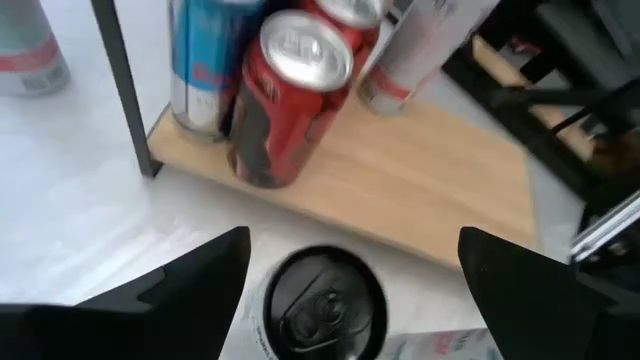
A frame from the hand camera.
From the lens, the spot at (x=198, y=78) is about 0.201 m away.
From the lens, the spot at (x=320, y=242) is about 0.311 m away.
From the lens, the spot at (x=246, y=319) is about 0.259 m away.
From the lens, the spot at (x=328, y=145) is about 0.308 m away.
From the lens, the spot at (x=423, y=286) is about 0.331 m away.
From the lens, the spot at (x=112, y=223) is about 0.256 m away.
